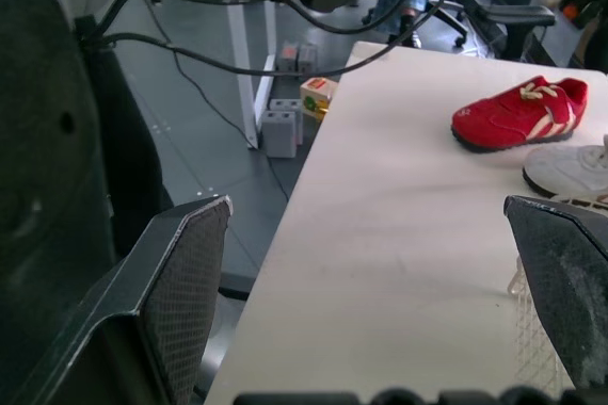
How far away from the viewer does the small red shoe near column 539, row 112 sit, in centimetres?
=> 46.9
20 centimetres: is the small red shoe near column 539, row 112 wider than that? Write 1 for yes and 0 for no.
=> 0
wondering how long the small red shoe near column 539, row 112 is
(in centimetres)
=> 15.5
